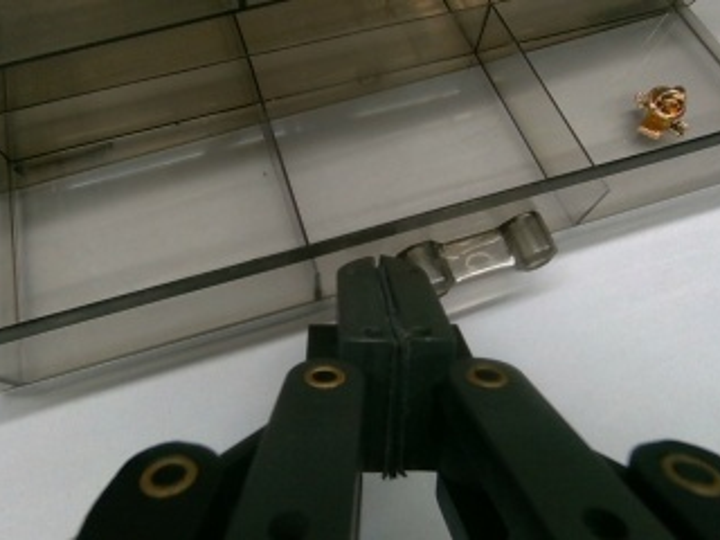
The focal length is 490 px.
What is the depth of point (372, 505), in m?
0.106
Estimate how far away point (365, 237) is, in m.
0.088
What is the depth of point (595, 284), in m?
0.128
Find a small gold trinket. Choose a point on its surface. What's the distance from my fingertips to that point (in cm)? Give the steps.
Where the fingertips would meet: at (368, 302), depth ≈ 11.4 cm
Small gold trinket: at (662, 109), depth ≈ 14.5 cm
Forward = object depth − fingertip depth = 14.5 − 11.4 = 3.1 cm
Right of the fingertips ≈ 9.1 cm
Down from the fingertips ≈ -5.6 cm
Straight-line distance = √(forward² + right² + down²) = √(3.1² + 9.1² + (-5.6)²) = 11.1 cm
